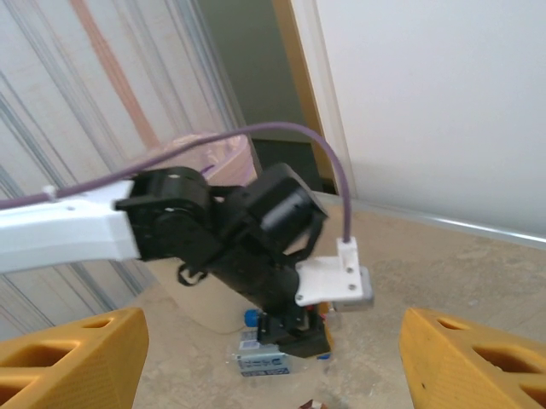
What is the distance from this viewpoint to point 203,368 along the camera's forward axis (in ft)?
1.895

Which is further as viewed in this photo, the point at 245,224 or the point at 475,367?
the point at 245,224

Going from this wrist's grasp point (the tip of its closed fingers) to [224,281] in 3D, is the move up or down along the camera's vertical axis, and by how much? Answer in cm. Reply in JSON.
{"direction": "down", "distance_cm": 4.2}

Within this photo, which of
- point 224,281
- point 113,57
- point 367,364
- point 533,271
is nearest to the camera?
point 224,281

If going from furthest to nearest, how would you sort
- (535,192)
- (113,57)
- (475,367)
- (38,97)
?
(113,57)
(38,97)
(535,192)
(475,367)

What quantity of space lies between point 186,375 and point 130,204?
0.435 meters

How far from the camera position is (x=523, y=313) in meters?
0.484

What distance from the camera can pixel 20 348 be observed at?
0.069m

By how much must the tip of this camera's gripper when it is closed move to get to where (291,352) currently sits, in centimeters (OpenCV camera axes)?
(2.2, 13.6, 28.5)

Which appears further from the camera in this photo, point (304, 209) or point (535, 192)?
point (535, 192)

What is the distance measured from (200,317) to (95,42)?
61.2 cm

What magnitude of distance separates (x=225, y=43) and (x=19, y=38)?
2609 mm

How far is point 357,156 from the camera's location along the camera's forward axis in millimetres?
860

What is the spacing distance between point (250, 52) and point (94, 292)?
2531 mm

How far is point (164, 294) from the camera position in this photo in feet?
2.546

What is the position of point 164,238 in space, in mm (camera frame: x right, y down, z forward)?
(-87, 29, 273)

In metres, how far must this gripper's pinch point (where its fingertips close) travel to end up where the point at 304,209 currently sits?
0.207

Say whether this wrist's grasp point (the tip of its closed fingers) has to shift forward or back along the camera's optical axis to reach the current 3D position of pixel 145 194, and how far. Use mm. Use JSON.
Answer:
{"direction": "forward", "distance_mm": 185}

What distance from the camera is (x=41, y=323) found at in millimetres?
730

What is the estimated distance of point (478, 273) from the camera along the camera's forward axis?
0.562 m

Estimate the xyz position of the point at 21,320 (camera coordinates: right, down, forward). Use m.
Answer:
(-0.527, 0.250, 0.704)

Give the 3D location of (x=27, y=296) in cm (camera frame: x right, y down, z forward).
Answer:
(-51.4, 20.0, 70.4)

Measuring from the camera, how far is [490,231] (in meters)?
0.628

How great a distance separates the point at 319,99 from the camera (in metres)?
0.833

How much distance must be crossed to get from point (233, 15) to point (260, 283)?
2902mm

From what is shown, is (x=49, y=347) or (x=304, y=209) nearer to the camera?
(x=49, y=347)

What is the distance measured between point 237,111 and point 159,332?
60.9cm
